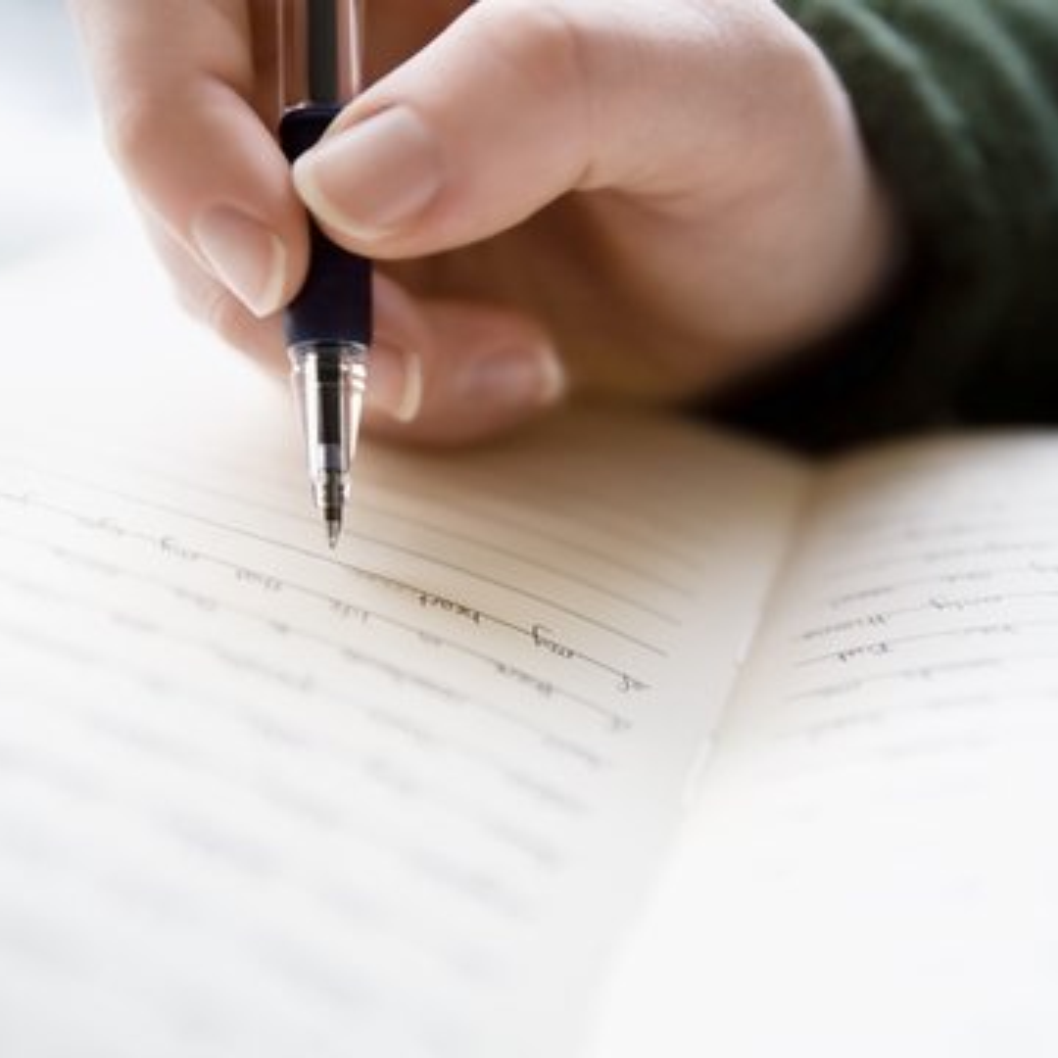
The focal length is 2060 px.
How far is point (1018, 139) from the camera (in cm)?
33.1
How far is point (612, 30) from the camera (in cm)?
25.8
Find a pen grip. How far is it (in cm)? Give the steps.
Pixel: (330, 263)
Opposite edges: (304, 107), (336, 339)
Span in the image = √((336 - 304)² + (339 - 107)²) = 234 px
True span ≈ 2.9 cm
Depth = focal length × true span / span in the image = 2060 × 2.9 / 234 = 25.5 cm
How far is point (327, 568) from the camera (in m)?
0.256
